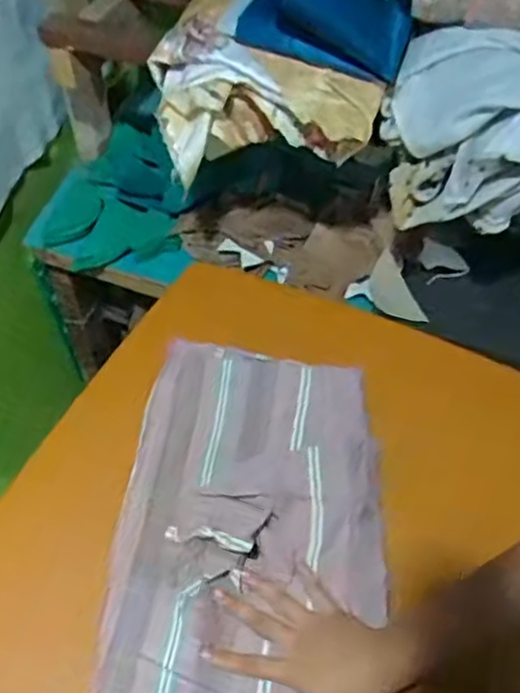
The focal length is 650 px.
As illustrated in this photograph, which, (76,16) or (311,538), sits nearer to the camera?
(311,538)

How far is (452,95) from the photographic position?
2.133 ft

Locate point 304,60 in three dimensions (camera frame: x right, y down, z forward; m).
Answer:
(0.044, -0.287, 0.679)

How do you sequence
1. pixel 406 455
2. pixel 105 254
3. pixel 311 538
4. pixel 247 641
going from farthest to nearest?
1. pixel 105 254
2. pixel 406 455
3. pixel 311 538
4. pixel 247 641

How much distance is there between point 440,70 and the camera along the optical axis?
0.659 metres

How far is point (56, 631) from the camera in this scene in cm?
69.9

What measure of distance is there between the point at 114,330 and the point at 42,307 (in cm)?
13.6

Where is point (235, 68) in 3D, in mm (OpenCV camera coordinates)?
(-25, -281, 680)

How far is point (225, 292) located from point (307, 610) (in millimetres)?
381

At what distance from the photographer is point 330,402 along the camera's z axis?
0.659 m

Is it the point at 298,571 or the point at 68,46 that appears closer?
the point at 298,571

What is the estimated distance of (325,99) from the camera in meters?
0.674

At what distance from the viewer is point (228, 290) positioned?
2.554 feet

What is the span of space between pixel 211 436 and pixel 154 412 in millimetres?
57

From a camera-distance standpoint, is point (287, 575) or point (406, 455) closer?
point (287, 575)

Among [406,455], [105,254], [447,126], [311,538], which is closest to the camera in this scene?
[311,538]

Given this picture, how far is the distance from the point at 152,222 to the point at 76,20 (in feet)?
0.866

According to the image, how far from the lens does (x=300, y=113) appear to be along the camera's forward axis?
678 mm

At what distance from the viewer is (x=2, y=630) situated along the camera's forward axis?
67.3cm

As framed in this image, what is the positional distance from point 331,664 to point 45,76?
907 millimetres

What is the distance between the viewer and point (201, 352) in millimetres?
655

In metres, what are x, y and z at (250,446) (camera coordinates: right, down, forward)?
(-0.009, 0.095, 0.611)

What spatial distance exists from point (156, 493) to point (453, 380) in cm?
36.4
